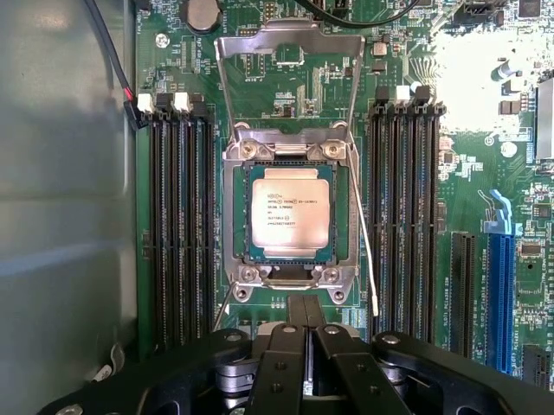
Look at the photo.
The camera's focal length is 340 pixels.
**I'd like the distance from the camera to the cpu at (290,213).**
Approximately 189mm.

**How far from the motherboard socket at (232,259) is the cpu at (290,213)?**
My estimate is 44mm.

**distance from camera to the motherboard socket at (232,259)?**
Looks like 197mm.

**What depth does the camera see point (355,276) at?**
The depth is 194mm.

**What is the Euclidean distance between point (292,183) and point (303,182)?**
Looks like 6mm.

